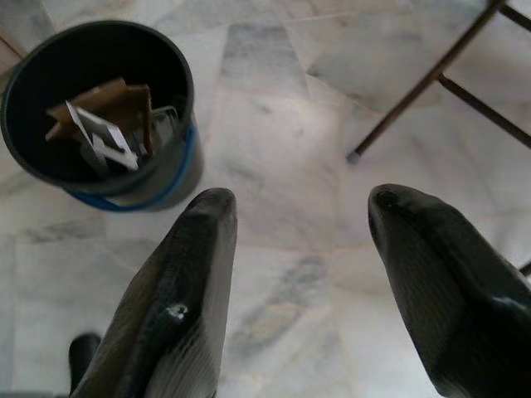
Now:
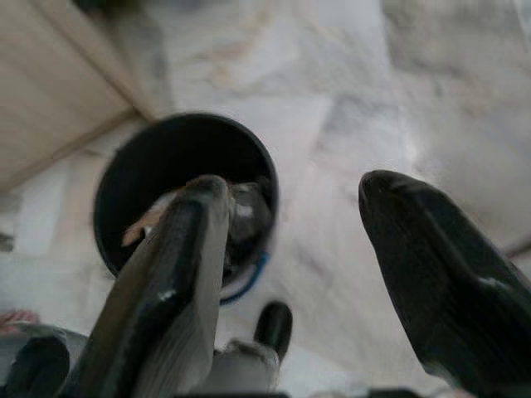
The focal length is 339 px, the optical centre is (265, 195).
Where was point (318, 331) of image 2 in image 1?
[260, 229]
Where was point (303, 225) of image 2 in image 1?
[225, 143]
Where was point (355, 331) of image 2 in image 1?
[292, 219]
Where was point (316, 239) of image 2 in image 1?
[240, 151]
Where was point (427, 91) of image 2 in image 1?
[305, 10]
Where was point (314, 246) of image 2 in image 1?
[240, 158]
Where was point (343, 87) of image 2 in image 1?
[233, 18]
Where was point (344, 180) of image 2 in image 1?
[253, 96]
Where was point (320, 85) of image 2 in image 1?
[212, 20]
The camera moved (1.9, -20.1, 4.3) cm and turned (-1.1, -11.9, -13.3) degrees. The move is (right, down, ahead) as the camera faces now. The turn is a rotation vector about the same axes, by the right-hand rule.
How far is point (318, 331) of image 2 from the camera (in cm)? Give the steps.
In image 1: (260, 229)
Lens distortion: small
With the camera's turn undone = (260, 229) rotated by (1.1, 11.9, 13.3) degrees = (323, 229)
Parallax in y = 229 - 331 = -102 px
Pixels from centre = 229 - 195 = 34 px
Depth = (focal length · move down - pixels from centre · move ahead) / parallax = (339 · (-20.1) - 34 · 4.3) / (-102) = (-6813.9 - 146.2) / (-102) = -6960.1 / (-102) = 68.2 cm
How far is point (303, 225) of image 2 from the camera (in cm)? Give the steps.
In image 1: (225, 143)
Lens distortion: small
With the camera's turn undone = (225, 143) rotated by (1.1, 11.9, 13.3) degrees = (309, 137)
Parallax in y = 137 - 225 = -88 px
Pixels from centre = 137 - 195 = -58 px
Depth = (focal length · move down - pixels from centre · move ahead) / parallax = (339 · (-20.1) - (-58) · 4.3) / (-88) = (-6813.9 - (-249.4)) / (-88) = -6564.5 / (-88) = 74.6 cm
